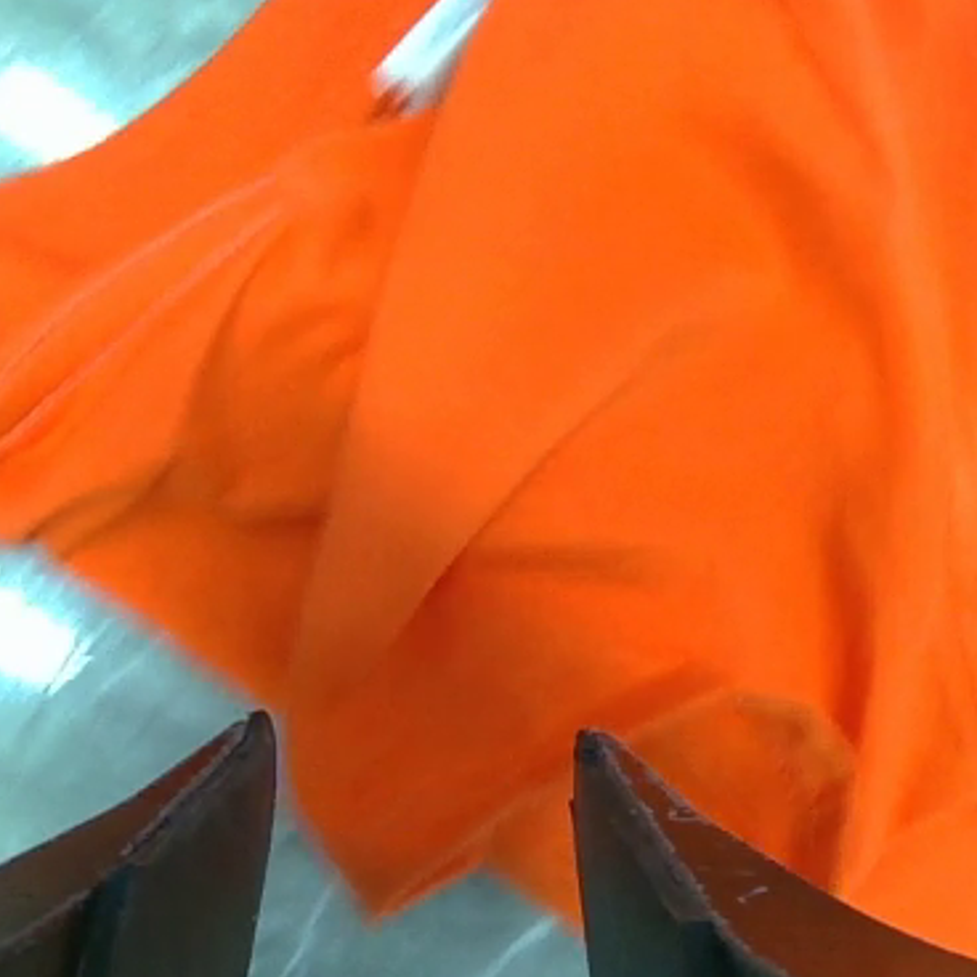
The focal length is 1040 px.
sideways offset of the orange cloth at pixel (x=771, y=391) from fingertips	6 cm to the right
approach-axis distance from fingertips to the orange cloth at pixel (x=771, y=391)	8 cm
